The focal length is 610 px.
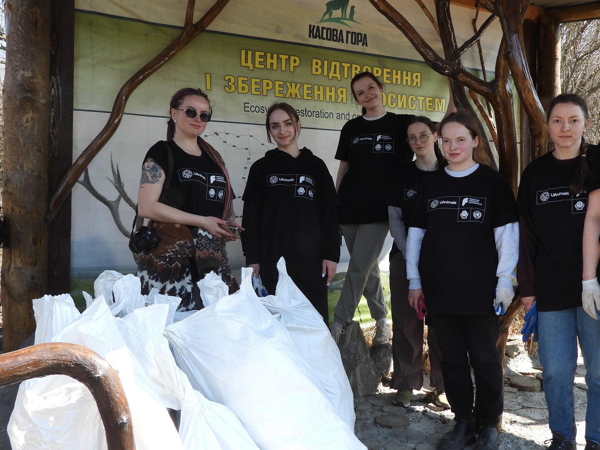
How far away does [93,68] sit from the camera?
13.3 feet

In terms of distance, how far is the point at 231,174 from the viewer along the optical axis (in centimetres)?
452

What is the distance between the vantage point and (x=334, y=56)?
4900 mm

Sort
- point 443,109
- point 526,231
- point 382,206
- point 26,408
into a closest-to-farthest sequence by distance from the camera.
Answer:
point 26,408 → point 526,231 → point 382,206 → point 443,109

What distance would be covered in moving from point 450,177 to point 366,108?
3.72 ft

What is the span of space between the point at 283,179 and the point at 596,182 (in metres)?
1.66

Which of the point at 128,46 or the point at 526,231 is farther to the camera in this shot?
the point at 128,46

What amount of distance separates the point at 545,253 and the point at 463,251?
1.25 feet

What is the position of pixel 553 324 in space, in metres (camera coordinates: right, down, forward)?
(1.20, 0.47, 2.83)

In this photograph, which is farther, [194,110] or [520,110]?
[520,110]

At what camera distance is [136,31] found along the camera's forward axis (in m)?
4.17

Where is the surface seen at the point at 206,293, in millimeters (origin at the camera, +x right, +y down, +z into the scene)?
(-344, 253, 2302)

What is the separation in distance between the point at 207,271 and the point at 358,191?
133 cm

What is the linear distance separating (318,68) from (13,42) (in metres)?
2.15

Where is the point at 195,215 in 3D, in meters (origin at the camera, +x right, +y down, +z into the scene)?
(-0.49, -0.04, 2.99)

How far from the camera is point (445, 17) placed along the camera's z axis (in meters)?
3.98

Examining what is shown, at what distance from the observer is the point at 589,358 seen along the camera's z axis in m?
2.76

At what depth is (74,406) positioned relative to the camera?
1.72 meters

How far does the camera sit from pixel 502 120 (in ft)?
11.2

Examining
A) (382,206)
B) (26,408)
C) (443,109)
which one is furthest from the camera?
(443,109)

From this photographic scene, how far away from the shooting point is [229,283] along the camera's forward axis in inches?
120

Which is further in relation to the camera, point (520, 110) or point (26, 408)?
point (520, 110)

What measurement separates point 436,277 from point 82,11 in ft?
9.17
